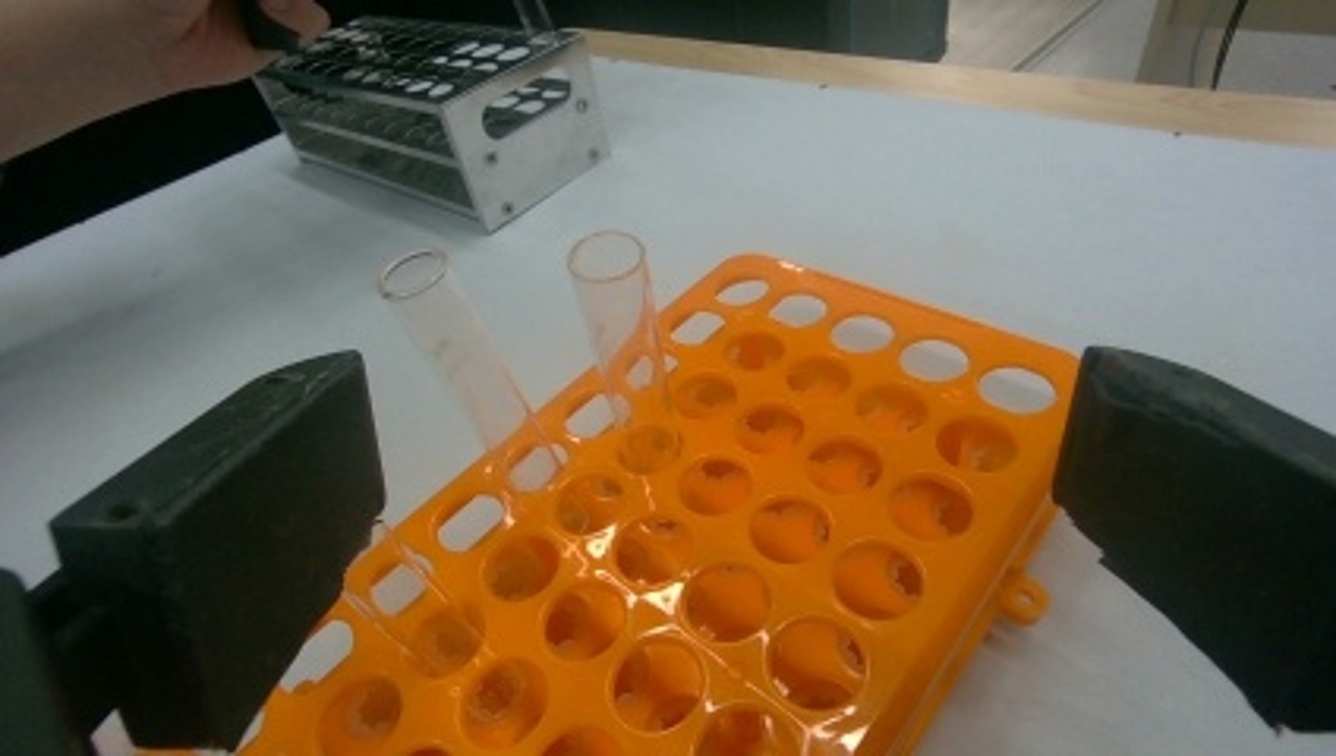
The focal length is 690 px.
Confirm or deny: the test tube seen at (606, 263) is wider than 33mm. no
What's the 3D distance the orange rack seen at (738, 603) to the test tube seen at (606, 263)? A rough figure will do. approx 8cm
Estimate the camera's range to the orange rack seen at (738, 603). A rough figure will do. Looks like 15cm.
